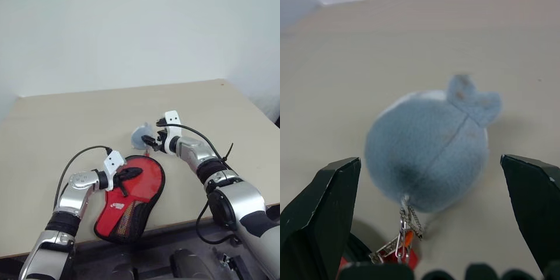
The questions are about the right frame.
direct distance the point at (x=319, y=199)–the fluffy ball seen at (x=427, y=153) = 3 inches
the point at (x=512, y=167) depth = 4 inches
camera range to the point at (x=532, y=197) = 3 inches
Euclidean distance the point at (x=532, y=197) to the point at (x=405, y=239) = 3 inches
